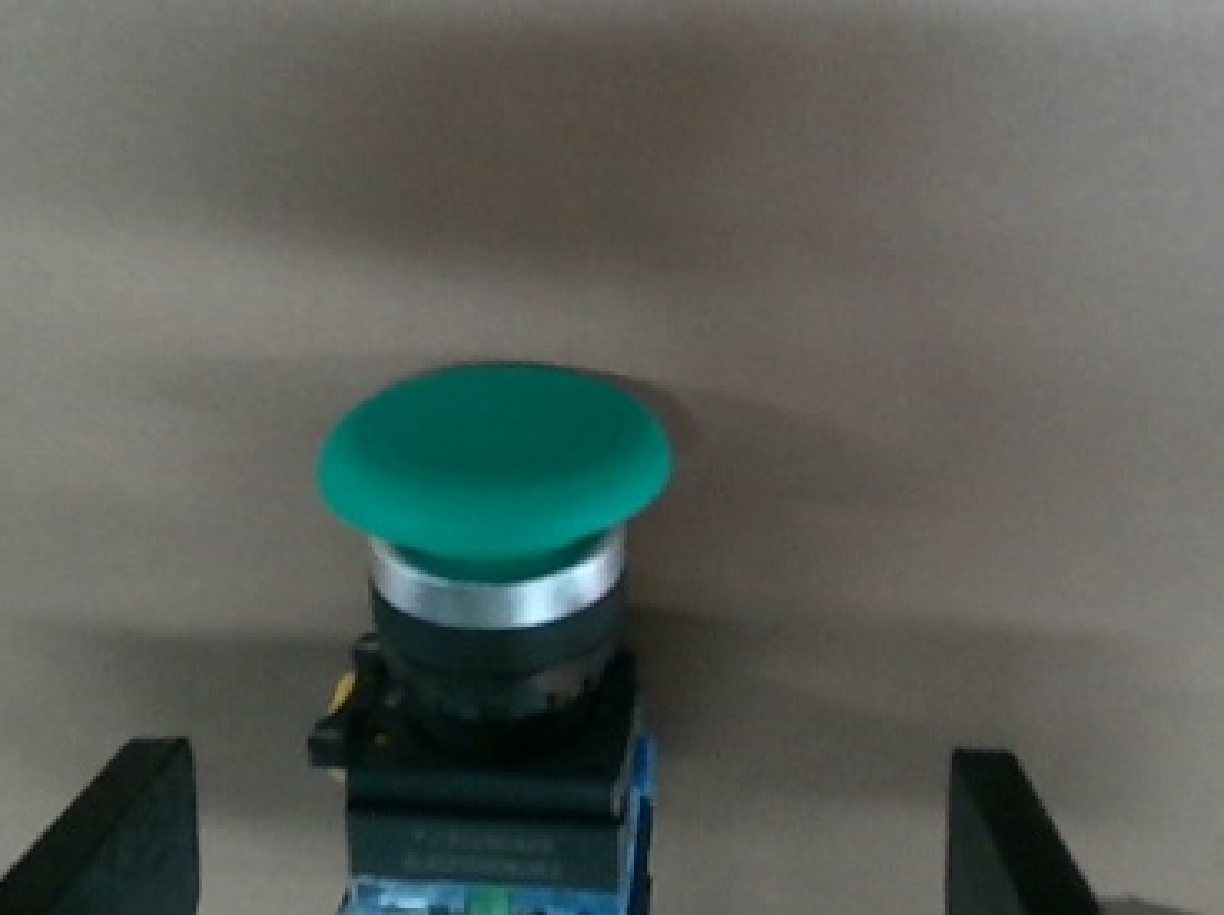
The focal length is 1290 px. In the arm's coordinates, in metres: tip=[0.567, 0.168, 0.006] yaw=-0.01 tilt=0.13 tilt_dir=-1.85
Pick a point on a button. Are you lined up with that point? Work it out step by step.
Button: pixel (489, 674)
Going straight down, the gripper lands at: (583, 780)
Offset right in the image ≈ -0.007 m
Offset up in the image ≈ 0.027 m
Image right, in the arm's axes = (cos(yaw), sin(yaw)) = (cos(-0.01), sin(-0.01)) = (1.000, -0.010)
Image up, in the arm's axes = (-sin(yaw), cos(yaw)) = (0.010, 1.000)
Move = offset right × image right + offset up × image up = -0.007 × (1.000, -0.010) + 0.027 × (0.010, 1.000) = (-0.007, 0.027) m
New position = tip + move = (0.567, 0.168) + (-0.007, 0.027) = (0.560, 0.195) m
Length of the move = √((-0.007)² + 0.027²) = 0.028 m
Lined up (within 0.02 m)? 0.028 ≥ 0.02, so no
